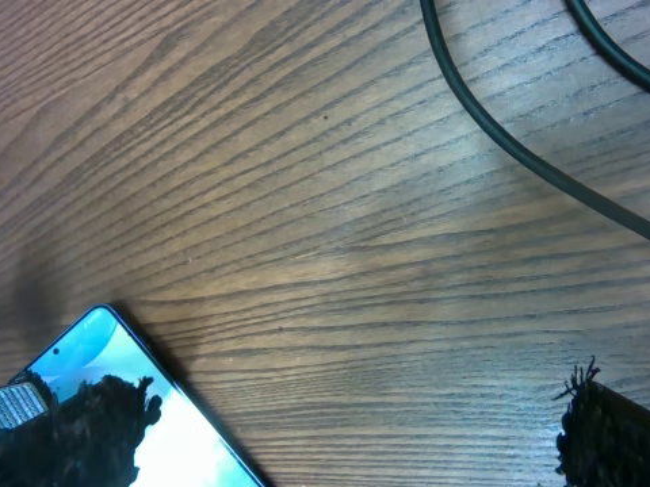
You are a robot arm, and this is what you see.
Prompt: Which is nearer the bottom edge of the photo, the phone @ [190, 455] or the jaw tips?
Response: the phone @ [190, 455]

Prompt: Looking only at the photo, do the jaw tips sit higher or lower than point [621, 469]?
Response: higher

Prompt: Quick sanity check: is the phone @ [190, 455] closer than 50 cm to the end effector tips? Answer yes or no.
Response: yes

